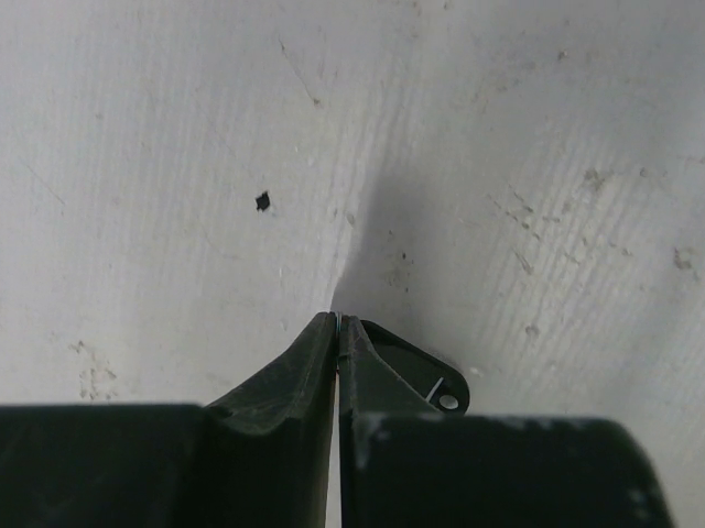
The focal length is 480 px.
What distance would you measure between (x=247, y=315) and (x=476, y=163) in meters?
0.091

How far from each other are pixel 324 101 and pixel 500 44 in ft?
0.168

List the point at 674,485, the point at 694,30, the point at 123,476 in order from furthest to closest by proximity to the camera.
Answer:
the point at 674,485, the point at 694,30, the point at 123,476

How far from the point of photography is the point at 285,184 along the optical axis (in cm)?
15.0

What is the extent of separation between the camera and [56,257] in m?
0.175

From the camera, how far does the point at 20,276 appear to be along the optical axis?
0.181 metres

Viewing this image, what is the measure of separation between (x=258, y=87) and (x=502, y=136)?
73 mm

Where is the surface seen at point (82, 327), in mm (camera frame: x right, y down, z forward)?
(-104, 24, 182)

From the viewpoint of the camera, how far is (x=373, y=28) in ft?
0.436

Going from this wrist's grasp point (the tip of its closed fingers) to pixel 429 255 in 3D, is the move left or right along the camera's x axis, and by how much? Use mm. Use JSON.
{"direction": "right", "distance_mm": 28}

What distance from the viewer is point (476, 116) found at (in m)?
0.134

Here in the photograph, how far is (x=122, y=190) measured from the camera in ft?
0.532

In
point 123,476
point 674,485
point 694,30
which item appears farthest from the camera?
point 674,485

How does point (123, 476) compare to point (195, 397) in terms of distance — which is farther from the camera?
point (195, 397)

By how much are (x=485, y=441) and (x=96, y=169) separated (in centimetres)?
16.7

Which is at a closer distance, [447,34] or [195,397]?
[447,34]

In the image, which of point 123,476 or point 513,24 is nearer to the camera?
point 123,476

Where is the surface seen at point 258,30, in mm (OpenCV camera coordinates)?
(-27, -68, 139)

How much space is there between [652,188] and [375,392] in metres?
0.101

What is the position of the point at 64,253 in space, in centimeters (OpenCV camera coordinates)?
(-10.5, -0.4, 17.4)

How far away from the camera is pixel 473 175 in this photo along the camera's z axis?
0.138 meters

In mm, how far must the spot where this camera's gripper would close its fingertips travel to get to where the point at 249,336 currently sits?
38

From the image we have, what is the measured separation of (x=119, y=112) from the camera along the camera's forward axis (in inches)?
6.08

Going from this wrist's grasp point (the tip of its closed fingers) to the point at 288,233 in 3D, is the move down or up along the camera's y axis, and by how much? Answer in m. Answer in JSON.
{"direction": "up", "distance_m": 0.029}

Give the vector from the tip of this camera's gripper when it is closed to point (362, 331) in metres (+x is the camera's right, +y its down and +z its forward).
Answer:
(0.007, -0.001, -0.026)

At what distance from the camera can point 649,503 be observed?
0.029 metres

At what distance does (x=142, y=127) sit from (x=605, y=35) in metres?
0.138
